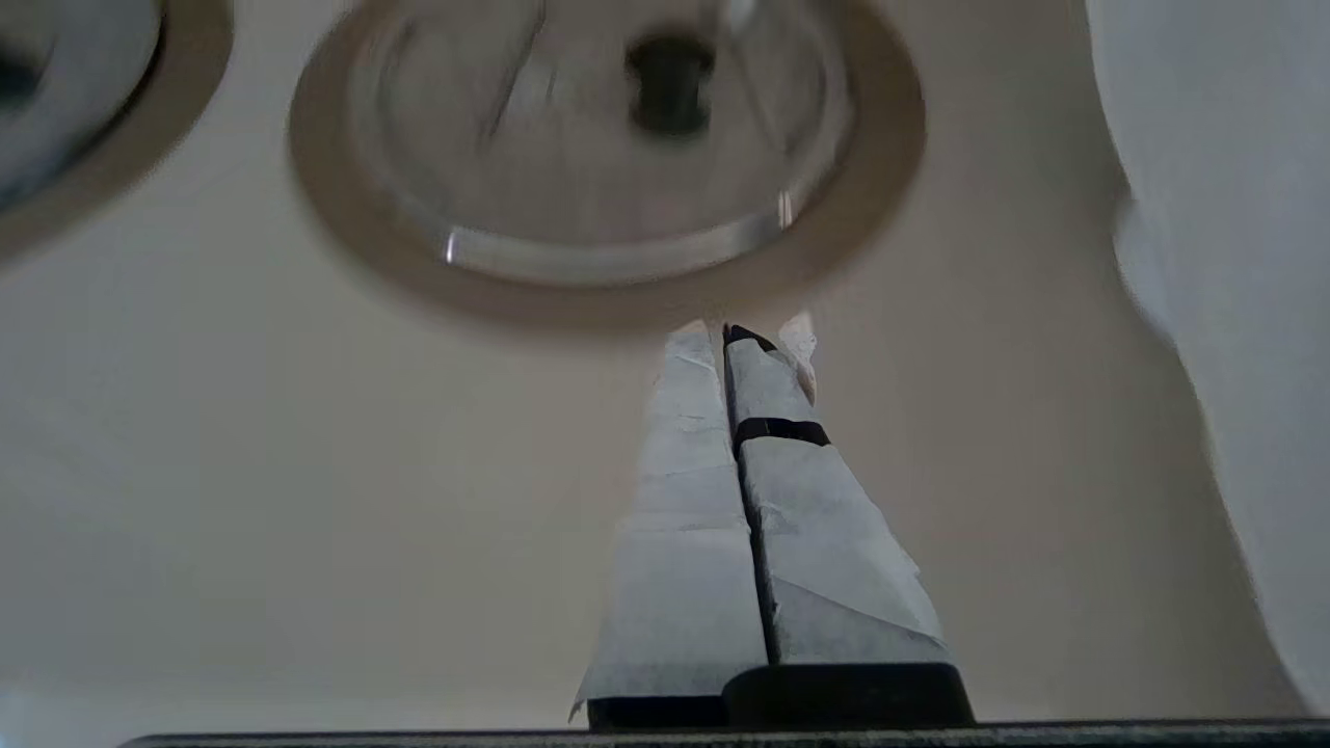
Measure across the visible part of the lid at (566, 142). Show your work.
Real span ≈ 22.9 cm
Edge pixels: (355, 142), (844, 142)
Span in pixels = 844 - 355 = 489 px
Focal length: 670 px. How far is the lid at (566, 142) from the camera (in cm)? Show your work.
Distance = focal length · real span / span in pixels = 670 · 22.9 / 489 = 31.4 cm
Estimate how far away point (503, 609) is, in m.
0.214
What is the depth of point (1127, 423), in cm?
24.2
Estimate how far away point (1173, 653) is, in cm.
20.4
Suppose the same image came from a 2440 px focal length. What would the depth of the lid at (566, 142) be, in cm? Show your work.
Distance = focal length · real span / span in pixels = 2440 · 22.9 / 489 = 114.3 cm
